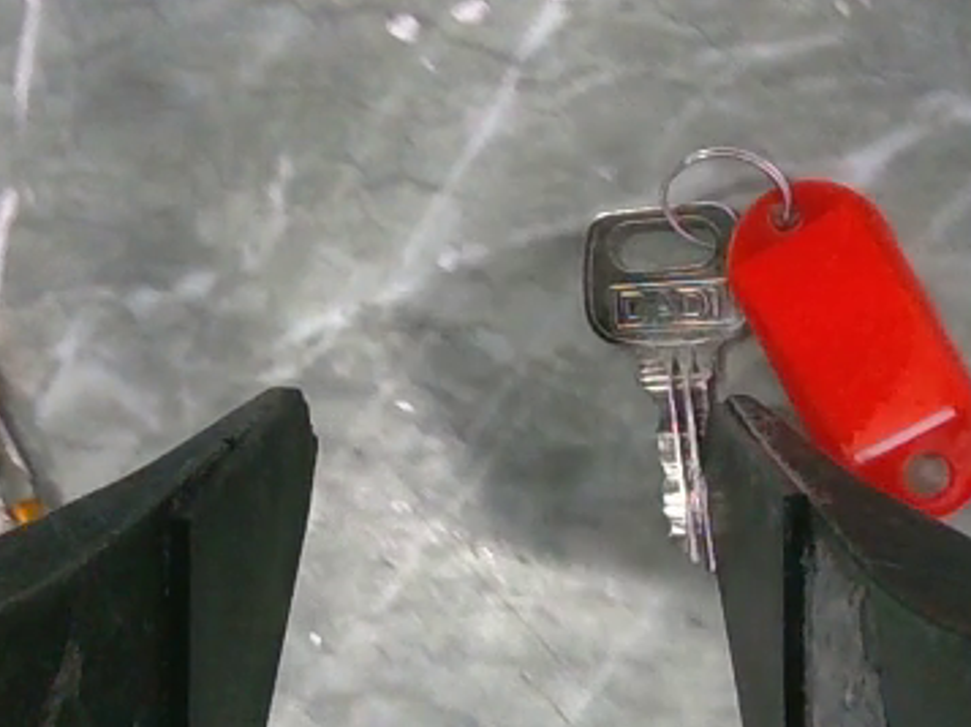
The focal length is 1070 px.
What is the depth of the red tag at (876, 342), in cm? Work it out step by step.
Real size ≈ 2.2 cm
Opposite edges: (788, 391), (937, 310)
Size in the image = √((937 - 788)² + (391 - 310)²) = 170 px
Distance from the camera = focal length × real size / size in the image = 1070 × 2.2 / 170 = 13.8 cm
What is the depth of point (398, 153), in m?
0.164
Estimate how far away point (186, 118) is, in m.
0.175
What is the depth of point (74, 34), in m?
0.180
